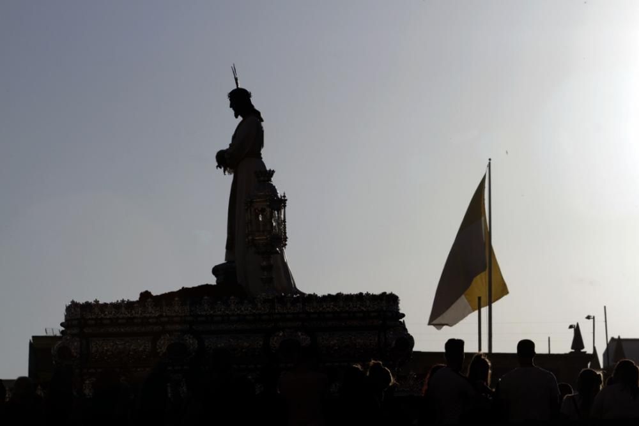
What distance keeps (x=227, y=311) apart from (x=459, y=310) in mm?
11115

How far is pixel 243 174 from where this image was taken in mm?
30859

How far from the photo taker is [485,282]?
118 feet

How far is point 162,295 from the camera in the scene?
2642 centimetres

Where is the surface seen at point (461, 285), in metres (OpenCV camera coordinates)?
(3.51, 1.81, 35.25)

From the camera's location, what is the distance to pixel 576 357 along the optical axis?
51312mm

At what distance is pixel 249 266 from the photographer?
29.2 meters

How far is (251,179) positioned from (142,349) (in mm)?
6650

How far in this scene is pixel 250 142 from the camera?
31.0 meters

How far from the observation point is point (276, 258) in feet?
95.6

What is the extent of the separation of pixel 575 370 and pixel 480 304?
652 inches

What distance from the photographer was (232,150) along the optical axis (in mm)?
31016

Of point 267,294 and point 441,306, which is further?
point 441,306

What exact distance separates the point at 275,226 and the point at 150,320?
461 centimetres

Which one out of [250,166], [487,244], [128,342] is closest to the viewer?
[128,342]

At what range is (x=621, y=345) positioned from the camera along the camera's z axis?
195ft

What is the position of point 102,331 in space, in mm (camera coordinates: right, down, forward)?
(-3841, 2104, 25141)

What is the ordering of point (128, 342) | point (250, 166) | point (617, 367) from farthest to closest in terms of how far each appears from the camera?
point (250, 166) > point (128, 342) > point (617, 367)

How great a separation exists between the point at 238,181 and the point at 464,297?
7.46 metres

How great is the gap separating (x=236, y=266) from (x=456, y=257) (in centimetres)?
788

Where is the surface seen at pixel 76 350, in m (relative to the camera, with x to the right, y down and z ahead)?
(-4.30, 2.43, 25.16)

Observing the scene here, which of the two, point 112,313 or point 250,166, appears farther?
point 250,166

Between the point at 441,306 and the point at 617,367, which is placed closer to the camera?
the point at 617,367
